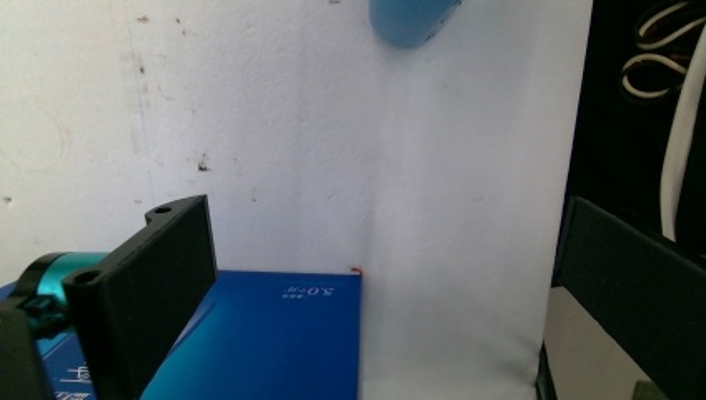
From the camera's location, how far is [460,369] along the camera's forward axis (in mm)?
292

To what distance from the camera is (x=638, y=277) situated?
7.2 centimetres

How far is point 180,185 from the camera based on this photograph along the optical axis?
0.26 m

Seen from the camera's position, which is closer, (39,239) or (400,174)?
(400,174)

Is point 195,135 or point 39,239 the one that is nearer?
point 195,135

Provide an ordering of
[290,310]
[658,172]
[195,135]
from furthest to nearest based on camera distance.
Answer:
[658,172]
[195,135]
[290,310]

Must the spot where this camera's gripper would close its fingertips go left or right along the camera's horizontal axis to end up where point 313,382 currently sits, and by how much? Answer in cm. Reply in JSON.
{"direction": "left", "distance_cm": 2.8}

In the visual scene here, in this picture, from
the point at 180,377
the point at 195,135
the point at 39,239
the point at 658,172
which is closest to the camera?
the point at 180,377

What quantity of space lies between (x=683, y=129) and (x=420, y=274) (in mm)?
255

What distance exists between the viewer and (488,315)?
0.28m

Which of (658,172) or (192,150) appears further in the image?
(658,172)

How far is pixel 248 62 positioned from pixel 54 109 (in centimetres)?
14.5

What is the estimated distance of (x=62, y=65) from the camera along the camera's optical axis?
245 millimetres

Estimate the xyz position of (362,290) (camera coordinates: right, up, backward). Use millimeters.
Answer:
(7, -69, -278)

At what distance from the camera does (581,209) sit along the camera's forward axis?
87 mm

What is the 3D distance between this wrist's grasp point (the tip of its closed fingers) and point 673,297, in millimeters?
69

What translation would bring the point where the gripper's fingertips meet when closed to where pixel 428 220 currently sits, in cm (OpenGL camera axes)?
(4.5, -0.7, -14.9)

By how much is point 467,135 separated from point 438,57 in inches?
2.16

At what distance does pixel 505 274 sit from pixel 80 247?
1.069 feet

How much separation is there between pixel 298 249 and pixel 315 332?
79 mm

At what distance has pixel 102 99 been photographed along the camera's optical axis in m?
0.25

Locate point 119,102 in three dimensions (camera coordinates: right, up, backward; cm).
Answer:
(-16.3, 6.8, -25.0)

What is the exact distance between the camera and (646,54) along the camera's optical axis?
31.8cm

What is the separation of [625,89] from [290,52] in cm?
30.4

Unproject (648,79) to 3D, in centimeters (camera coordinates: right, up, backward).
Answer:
(26.3, 10.8, -32.0)

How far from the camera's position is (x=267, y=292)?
248 mm

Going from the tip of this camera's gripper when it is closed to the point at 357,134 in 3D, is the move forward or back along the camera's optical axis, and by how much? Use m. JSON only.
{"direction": "forward", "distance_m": 0.135}
